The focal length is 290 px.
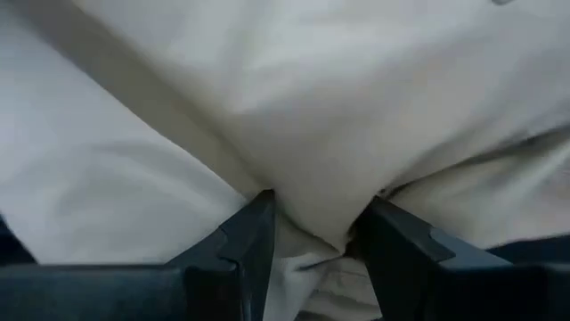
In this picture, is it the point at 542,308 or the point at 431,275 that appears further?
the point at 431,275

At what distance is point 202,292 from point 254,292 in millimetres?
36

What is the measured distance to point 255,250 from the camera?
2.76 inches

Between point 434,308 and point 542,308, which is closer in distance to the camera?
point 542,308

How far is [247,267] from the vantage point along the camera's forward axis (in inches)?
2.47

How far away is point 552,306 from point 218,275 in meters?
0.04

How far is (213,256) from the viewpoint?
0.06m

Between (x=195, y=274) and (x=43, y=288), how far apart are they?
1.7 cm

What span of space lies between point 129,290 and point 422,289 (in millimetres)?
59

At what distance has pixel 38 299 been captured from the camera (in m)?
0.03

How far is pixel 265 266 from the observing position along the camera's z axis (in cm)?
8.5

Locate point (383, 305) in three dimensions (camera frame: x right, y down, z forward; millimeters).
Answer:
(29, 42, 83)

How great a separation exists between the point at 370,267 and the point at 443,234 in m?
0.03

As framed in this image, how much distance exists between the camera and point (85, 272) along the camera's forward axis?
0.110ft

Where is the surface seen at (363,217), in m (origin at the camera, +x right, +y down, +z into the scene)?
(0.026, 0.018, 0.094)

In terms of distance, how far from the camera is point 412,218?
79mm

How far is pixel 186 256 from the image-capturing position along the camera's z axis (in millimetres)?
61

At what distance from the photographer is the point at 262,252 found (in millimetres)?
79

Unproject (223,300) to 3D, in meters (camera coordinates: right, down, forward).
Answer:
(-0.010, 0.023, 0.048)
